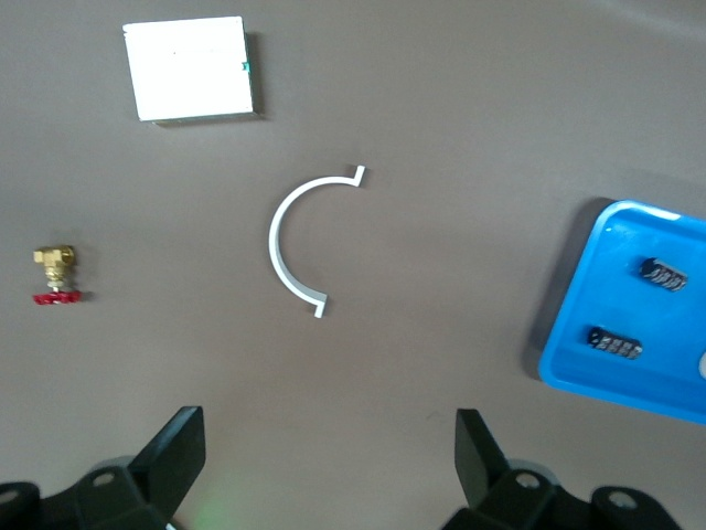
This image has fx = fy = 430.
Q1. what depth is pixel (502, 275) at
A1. 22.6 inches

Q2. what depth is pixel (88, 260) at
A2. 22.0 inches

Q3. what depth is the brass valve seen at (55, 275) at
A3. 21.2 inches

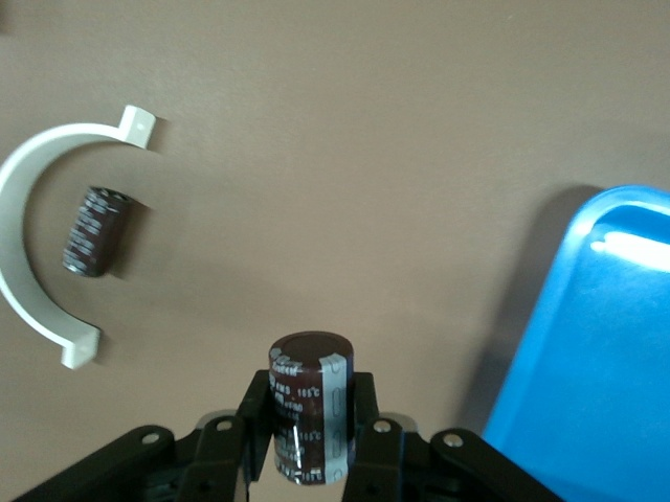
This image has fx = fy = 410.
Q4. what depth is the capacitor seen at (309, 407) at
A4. 5.1 inches

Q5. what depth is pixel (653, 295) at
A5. 11.1 inches

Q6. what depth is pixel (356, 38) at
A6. 10.9 inches

